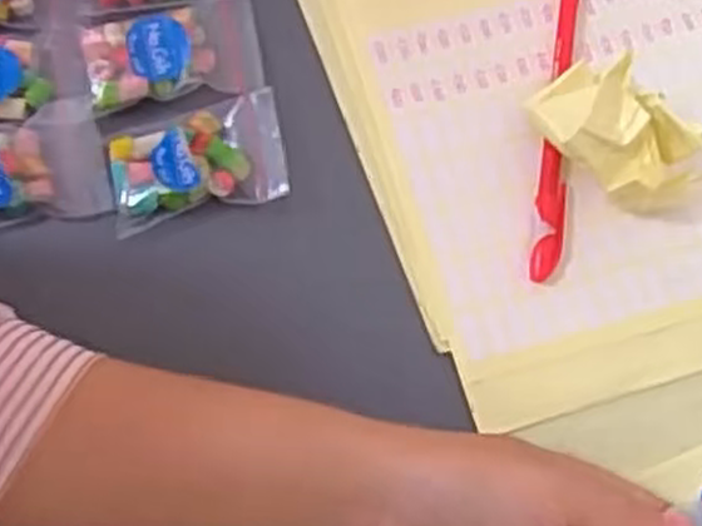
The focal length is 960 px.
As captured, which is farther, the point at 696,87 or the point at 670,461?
the point at 696,87

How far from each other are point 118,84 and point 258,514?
191 mm

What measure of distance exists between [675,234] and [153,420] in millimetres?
230

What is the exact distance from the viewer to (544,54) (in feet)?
1.429

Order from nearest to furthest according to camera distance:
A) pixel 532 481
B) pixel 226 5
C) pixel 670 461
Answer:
pixel 532 481 < pixel 670 461 < pixel 226 5

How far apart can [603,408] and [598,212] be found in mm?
81

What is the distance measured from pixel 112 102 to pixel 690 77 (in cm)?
25.9

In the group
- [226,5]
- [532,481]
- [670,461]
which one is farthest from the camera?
[226,5]

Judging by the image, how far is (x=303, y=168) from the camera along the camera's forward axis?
0.419m

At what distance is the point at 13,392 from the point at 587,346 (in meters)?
0.224

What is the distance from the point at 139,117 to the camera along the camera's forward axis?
0.414 m

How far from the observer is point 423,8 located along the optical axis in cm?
43.4

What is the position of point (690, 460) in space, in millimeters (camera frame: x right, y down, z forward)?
(132, 76, 392)

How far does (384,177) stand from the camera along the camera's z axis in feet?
1.390

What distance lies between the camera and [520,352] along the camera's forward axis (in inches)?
15.77

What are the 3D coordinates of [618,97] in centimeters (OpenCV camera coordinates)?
(10.7, -6.7, 38.4)

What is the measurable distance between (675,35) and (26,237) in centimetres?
30.3

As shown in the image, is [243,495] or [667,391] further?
[667,391]

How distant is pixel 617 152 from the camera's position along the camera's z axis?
388 mm

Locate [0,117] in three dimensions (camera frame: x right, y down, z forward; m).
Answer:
(-0.151, -0.064, 0.408)

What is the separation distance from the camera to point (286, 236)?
0.409 meters

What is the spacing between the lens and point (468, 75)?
428mm

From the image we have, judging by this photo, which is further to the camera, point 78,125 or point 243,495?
point 78,125
